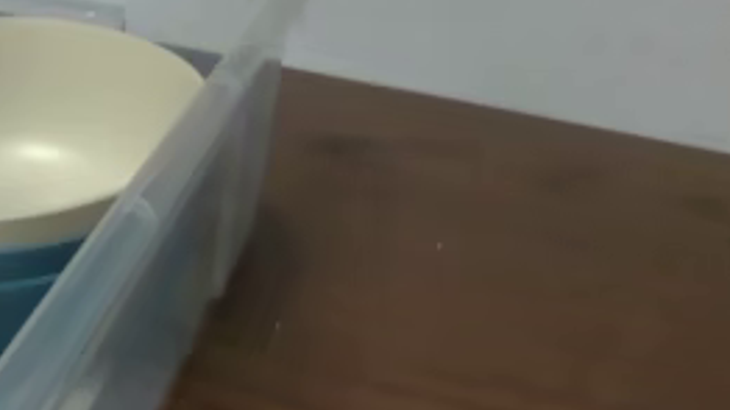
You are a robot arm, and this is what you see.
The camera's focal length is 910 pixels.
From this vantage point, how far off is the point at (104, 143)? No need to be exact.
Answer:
Approximately 40 cm
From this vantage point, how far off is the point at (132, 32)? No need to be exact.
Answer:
Approximately 41 cm
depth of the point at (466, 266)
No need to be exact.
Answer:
Approximately 46 cm
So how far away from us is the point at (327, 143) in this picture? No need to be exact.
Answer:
Approximately 55 cm
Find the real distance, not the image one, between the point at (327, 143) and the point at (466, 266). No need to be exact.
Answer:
Approximately 14 cm
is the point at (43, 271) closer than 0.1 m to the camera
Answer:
No
